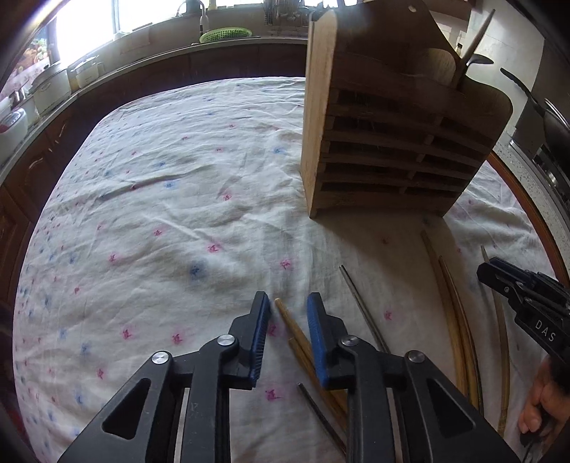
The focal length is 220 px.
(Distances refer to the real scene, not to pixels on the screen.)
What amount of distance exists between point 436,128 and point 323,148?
0.242 ft

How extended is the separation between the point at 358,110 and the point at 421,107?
1.51 inches

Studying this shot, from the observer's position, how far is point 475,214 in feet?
0.599

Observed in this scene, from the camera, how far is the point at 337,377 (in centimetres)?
6.5

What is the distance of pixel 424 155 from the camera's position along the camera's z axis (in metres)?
0.115

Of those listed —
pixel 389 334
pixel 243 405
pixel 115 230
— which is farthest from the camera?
pixel 115 230

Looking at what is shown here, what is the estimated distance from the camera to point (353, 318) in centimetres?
12.2

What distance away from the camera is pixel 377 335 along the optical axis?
116mm

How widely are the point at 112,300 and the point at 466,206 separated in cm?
34.5

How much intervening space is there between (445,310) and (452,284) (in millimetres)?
24

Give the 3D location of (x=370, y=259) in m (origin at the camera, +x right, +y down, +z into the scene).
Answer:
(0.057, 0.011, 0.145)

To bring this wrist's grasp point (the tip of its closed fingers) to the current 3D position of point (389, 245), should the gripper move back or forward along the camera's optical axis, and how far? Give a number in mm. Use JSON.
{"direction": "forward", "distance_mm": 22}

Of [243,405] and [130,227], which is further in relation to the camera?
[130,227]

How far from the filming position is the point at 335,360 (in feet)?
0.242

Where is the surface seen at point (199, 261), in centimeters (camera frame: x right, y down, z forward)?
(-5.8, 1.2, 13.5)

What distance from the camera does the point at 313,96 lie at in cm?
11.5

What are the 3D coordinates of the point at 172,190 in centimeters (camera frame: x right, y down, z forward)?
(-10.1, -4.7, 16.9)

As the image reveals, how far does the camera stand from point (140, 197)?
16.3cm

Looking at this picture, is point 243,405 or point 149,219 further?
point 149,219

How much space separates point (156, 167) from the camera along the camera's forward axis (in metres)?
0.186

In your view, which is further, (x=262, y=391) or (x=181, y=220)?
(x=181, y=220)

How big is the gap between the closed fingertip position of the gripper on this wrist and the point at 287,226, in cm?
5.2

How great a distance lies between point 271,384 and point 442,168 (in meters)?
0.179

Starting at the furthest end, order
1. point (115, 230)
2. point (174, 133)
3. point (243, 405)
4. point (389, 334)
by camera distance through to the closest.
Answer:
point (174, 133) → point (115, 230) → point (389, 334) → point (243, 405)

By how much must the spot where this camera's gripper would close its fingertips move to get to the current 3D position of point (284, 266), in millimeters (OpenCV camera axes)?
(-2, -20, 7)

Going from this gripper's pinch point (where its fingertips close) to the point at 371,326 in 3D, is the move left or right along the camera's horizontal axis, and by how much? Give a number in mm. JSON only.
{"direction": "right", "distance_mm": 50}

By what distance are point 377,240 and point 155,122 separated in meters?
0.332
